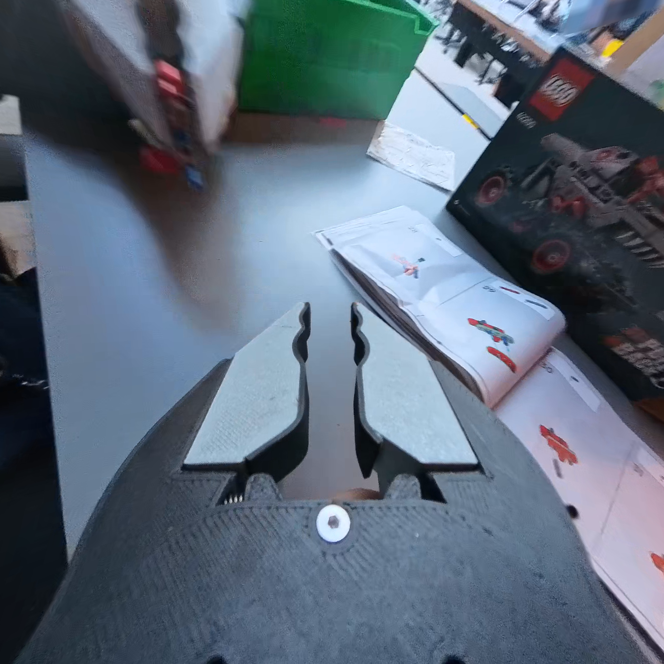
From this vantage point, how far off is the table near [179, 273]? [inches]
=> 7 in
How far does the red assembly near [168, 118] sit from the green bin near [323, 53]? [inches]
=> 11 in
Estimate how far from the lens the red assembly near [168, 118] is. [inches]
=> 5 in
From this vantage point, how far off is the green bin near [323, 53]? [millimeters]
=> 287 mm
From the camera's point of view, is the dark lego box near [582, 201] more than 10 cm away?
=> yes
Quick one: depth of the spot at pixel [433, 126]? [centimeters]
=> 43 cm
